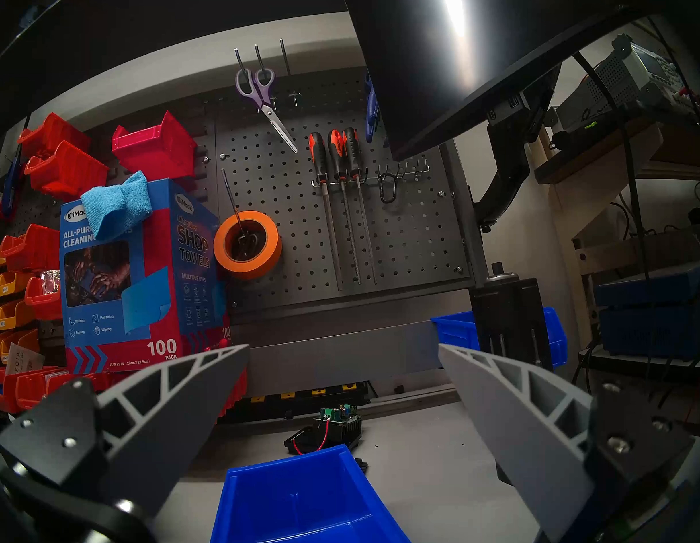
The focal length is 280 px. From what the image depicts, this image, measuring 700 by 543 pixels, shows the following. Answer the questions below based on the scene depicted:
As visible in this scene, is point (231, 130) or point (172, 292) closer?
point (172, 292)

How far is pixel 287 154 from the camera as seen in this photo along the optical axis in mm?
546

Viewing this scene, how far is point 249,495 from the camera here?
8.06 inches

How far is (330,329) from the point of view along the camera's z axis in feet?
1.647

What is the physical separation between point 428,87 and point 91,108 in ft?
3.393

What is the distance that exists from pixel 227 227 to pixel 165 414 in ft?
1.514

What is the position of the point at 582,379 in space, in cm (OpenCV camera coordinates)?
(54.2, 25.1, 56.5)

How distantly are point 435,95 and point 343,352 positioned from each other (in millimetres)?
388

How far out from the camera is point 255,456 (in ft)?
1.257

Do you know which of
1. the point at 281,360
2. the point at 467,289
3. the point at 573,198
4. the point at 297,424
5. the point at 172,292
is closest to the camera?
the point at 172,292

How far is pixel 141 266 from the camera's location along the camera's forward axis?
0.315 metres

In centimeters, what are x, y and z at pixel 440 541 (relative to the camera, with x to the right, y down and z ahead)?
(7.5, 21.9, 18.5)

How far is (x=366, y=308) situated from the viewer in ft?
1.681

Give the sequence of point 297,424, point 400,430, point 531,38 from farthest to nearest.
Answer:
point 297,424
point 400,430
point 531,38

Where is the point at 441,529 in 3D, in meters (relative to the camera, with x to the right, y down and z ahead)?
(0.080, 0.220, 0.200)

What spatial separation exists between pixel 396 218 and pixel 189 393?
0.496 metres

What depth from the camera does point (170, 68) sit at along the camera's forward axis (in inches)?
27.74

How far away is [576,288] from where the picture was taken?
60.7cm

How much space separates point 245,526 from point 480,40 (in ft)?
1.593

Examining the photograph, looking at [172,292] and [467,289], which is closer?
[172,292]

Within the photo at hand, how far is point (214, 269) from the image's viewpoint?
17.76 inches

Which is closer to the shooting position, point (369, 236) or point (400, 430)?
point (400, 430)

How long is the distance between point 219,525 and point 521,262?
0.727 metres
